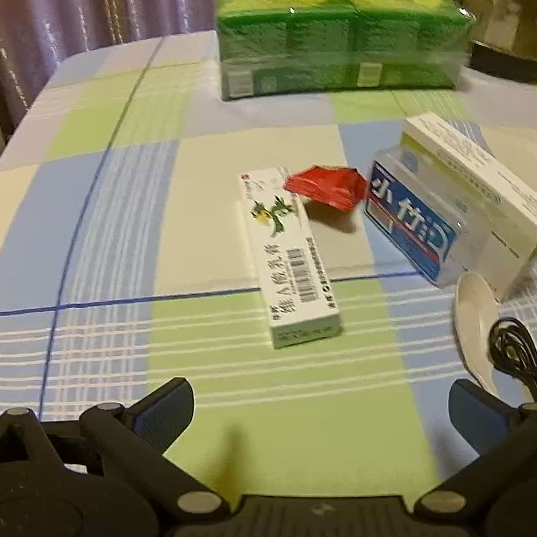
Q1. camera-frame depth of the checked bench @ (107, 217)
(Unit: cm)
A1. 28.2 centimeters

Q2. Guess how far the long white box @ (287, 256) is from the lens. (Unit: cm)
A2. 23.8 centimeters

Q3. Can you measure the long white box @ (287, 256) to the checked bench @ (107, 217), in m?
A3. 0.153 meters

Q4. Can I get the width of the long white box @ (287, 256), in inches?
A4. 1.5 inches

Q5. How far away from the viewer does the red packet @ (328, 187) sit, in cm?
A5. 26.6 centimeters

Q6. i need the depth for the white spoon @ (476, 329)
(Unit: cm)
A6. 24.4 centimeters

